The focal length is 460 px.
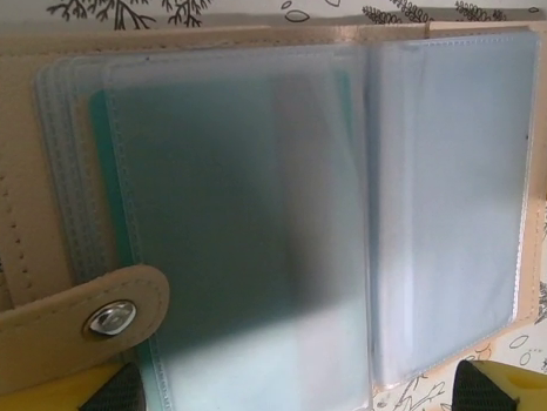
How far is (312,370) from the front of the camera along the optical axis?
0.371ft

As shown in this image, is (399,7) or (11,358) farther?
(399,7)

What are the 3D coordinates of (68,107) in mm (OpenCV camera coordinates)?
(-36, -17, 82)

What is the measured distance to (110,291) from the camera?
0.084m

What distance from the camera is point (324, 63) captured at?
0.329 feet

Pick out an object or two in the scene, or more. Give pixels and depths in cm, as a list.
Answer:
- teal credit card (227, 191): 9.4 cm

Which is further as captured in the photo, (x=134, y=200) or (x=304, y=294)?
(x=304, y=294)

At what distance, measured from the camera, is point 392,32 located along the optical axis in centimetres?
11.6

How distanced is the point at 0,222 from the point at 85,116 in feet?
0.080

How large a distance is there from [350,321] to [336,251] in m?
0.020

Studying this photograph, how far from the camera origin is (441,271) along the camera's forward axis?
131 mm

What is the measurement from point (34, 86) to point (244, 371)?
7.2 centimetres

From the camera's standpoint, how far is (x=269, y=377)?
10.7 centimetres

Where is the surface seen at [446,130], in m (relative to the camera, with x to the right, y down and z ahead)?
(0.046, -0.020, 0.121)

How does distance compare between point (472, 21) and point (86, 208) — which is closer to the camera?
point (86, 208)

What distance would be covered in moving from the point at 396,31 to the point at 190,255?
0.077 meters

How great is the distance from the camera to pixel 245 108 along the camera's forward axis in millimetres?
93

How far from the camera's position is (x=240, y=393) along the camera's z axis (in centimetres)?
10.4
